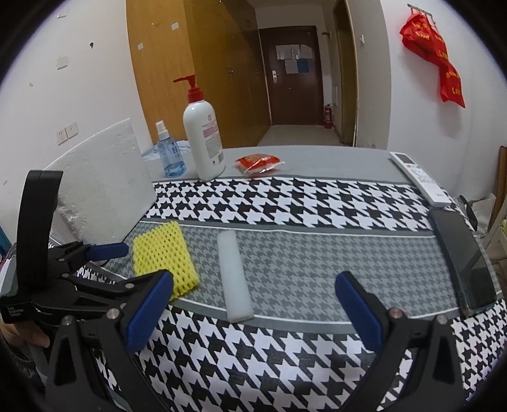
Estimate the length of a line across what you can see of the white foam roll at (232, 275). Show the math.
Physical size ≈ 2.2 cm
Endpoints: (221, 278), (244, 274)
Size in the image = √((244 − 221)² + (278 − 274)²) = 23 px
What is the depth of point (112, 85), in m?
0.915
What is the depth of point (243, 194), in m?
0.299
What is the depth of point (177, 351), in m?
0.126
